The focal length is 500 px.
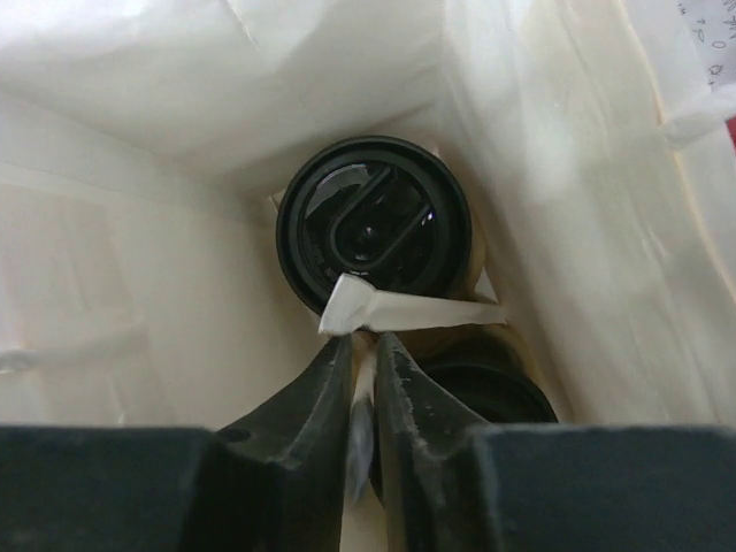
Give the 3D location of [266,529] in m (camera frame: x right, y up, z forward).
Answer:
(-0.011, -0.027, 0.052)

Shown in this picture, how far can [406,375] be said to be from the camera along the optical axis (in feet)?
0.351

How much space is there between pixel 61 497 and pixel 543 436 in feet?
0.104

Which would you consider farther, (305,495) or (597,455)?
(305,495)

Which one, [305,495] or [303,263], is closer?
[305,495]

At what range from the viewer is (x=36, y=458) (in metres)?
0.033

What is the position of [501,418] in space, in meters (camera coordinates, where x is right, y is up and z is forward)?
(0.056, -0.060, 0.208)

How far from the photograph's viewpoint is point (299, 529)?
0.193 feet

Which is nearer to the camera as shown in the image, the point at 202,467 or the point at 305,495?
the point at 202,467

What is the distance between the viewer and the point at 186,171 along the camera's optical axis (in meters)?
0.234

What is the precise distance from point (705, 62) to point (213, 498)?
394mm

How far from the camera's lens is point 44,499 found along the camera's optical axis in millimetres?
31

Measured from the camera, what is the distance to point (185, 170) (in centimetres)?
23.4

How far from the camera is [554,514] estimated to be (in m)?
0.030

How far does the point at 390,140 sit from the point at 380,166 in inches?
0.45

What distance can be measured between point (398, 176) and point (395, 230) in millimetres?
23

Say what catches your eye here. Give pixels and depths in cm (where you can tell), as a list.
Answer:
- white paper-wrapped straw [420, 308]: 18.0 cm
- bag [162, 265]

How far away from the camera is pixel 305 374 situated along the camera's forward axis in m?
0.108
